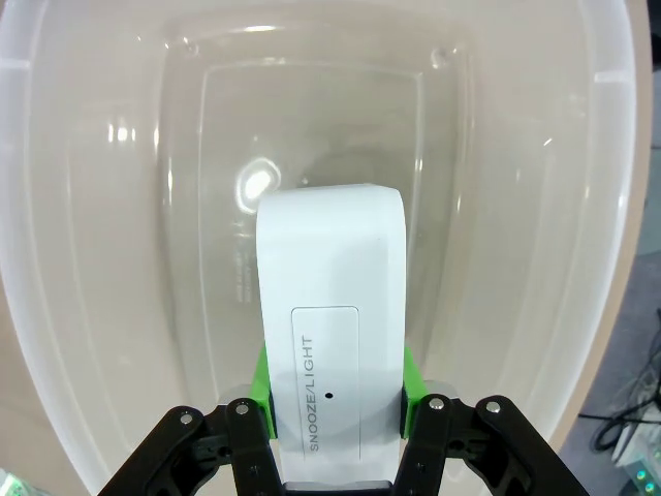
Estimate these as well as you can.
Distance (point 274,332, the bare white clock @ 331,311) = 0.7 inches.
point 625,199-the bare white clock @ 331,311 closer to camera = The bare white clock @ 331,311.
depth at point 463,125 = 7.1 inches.
